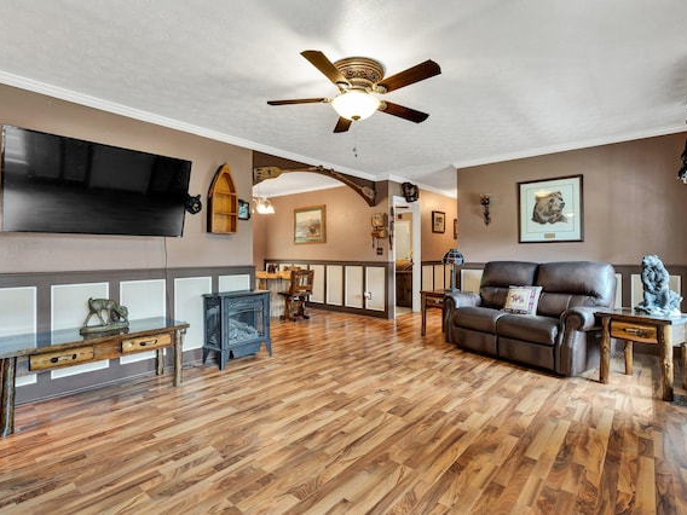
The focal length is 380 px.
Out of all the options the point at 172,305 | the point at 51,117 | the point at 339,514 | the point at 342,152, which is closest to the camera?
the point at 339,514

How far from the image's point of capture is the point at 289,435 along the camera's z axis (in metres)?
2.38

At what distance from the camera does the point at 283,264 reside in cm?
813

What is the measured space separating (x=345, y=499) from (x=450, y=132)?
358 cm

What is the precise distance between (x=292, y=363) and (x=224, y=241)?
1.54 metres

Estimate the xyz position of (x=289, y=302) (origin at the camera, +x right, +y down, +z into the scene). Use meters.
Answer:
(-0.90, 0.76, 6.37)

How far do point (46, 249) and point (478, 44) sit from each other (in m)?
3.52

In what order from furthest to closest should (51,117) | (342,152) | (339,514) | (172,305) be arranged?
1. (342,152)
2. (172,305)
3. (51,117)
4. (339,514)

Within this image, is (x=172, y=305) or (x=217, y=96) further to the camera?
(x=172, y=305)

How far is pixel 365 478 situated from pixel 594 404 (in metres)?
1.97

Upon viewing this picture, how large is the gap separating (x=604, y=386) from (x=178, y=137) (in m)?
4.52

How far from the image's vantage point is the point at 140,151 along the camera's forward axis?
11.4 ft

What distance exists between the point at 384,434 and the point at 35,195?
3.06 meters

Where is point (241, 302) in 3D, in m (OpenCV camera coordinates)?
(-1.05, 0.46, 3.90)

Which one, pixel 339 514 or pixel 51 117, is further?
pixel 51 117

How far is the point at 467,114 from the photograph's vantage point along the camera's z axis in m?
3.56

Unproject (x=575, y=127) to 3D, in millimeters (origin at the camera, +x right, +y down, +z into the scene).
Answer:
(2420, -1359, 3960)

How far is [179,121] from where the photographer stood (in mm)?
3738

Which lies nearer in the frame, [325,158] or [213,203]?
[213,203]

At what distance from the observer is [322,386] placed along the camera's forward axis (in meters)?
3.23

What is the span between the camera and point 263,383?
130 inches

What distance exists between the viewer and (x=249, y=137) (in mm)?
4230

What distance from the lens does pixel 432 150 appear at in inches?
189
